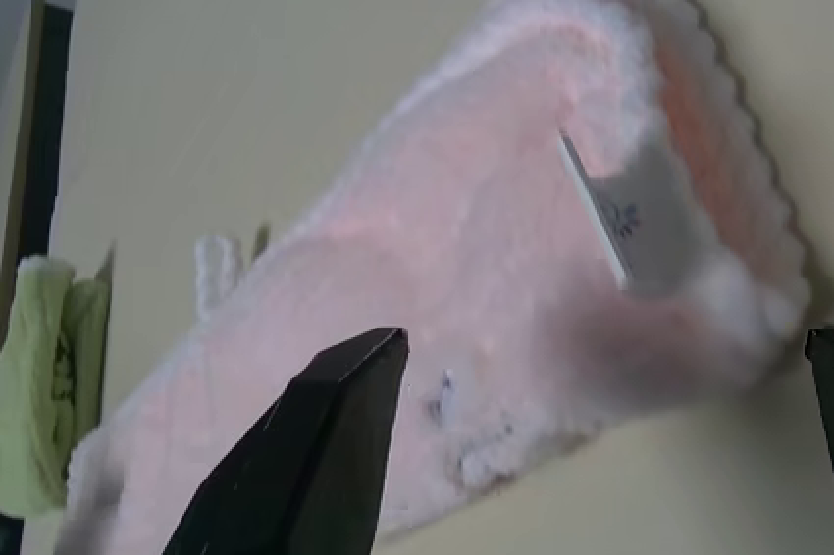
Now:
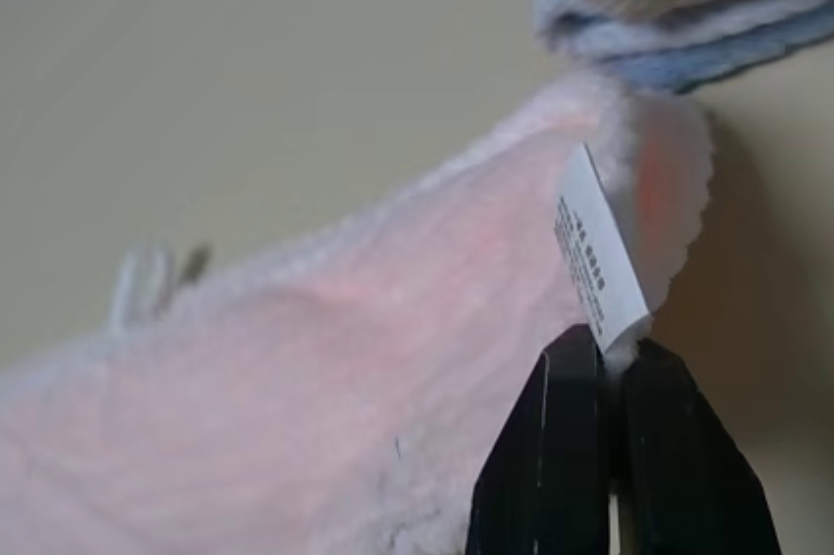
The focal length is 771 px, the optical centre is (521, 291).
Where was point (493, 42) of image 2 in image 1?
out of view
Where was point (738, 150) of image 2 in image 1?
out of view
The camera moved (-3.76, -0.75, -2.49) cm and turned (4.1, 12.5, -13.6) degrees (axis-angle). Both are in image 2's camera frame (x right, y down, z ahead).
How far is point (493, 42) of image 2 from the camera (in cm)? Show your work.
In image 1: out of view, so can't triangulate
Depth ≈ 25.2 cm
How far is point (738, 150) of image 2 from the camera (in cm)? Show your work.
In image 1: out of view, so can't triangulate
Depth ≈ 18.3 cm
